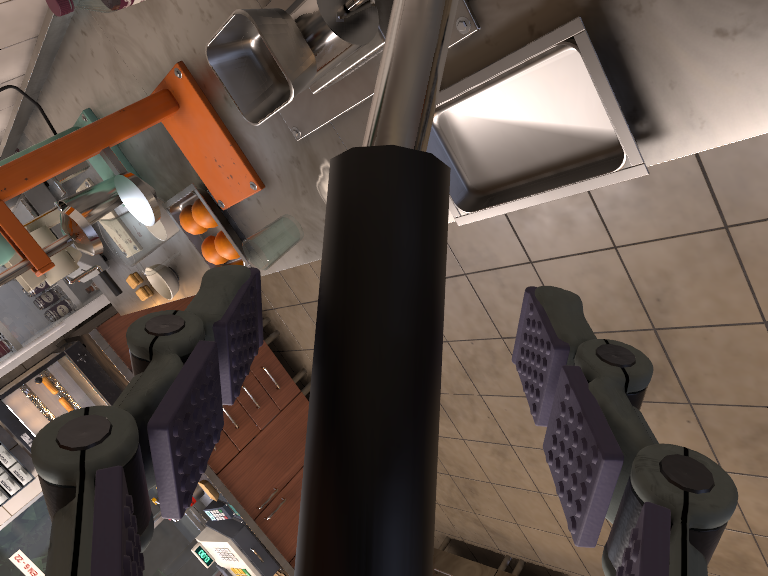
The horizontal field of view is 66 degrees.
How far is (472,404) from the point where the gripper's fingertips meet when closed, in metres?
2.651

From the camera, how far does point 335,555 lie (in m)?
0.114

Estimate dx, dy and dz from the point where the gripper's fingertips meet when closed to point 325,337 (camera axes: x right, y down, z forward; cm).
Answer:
(-1.4, -0.3, -1.2)

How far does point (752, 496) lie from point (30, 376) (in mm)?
3096

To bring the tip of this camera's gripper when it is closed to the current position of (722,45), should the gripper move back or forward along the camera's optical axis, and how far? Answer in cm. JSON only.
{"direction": "forward", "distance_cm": 38.0}

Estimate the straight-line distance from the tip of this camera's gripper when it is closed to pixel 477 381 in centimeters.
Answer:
249.9

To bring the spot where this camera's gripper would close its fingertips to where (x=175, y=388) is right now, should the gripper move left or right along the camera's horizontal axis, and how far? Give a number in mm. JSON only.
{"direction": "left", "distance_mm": 38}

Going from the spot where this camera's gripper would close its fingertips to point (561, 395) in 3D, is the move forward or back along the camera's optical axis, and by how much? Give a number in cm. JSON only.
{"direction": "back", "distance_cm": 2.3}

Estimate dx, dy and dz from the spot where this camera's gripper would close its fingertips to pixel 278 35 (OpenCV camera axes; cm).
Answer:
(-10.7, -26.7, 45.0)

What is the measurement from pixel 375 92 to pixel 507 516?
10.907 ft

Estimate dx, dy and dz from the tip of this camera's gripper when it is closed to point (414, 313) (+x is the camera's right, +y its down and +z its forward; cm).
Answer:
(0.5, -0.8, -1.5)

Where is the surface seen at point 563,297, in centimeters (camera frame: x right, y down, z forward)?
(4.3, 0.2, 14.0)

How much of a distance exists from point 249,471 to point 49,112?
228.5 centimetres

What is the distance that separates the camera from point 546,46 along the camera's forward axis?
0.581 m

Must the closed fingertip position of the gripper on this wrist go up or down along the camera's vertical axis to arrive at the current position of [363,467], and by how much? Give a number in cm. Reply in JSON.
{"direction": "down", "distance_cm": 2.2}

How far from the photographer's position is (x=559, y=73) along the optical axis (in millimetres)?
623

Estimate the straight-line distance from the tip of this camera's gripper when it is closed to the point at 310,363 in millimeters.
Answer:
3459

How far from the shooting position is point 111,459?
0.087 meters

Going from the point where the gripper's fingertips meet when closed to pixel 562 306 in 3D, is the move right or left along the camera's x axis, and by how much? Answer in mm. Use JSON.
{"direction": "right", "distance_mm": 40}

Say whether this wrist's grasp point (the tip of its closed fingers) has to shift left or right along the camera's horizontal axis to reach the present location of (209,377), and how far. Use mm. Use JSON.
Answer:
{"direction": "left", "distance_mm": 35}
